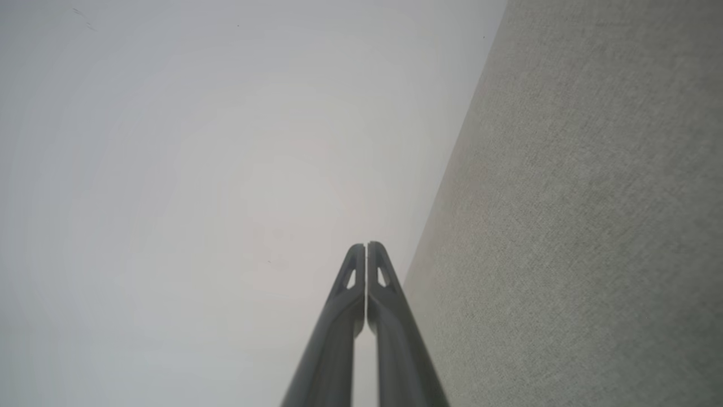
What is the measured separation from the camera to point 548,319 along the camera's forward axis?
177 millimetres

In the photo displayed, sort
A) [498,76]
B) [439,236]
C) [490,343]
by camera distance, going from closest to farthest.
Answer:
[490,343], [498,76], [439,236]

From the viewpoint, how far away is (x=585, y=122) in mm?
167

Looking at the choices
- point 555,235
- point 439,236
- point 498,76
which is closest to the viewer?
point 555,235

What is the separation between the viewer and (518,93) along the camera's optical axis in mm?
248

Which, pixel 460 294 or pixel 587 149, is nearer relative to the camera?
pixel 587 149

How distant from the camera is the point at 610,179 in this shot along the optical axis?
5.79 inches

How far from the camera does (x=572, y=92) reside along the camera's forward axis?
7.14 inches

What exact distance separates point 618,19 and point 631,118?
0.064 meters

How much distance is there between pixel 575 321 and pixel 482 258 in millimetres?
108

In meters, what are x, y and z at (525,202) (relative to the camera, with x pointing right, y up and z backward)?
(0.129, 0.000, -0.215)

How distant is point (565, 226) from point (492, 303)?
0.099 m

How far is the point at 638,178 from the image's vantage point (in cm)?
13.3

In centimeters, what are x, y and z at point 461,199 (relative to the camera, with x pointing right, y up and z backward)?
(12.2, 0.2, -33.3)

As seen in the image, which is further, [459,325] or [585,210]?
[459,325]

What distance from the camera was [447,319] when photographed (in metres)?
0.320

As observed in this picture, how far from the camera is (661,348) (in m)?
0.115

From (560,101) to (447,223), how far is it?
0.206 meters

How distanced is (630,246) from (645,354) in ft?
0.167

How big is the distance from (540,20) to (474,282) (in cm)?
24.4

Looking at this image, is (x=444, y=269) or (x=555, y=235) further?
(x=444, y=269)

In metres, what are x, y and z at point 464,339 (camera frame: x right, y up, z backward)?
(0.105, -0.139, -0.276)

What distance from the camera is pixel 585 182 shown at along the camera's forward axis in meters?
0.163
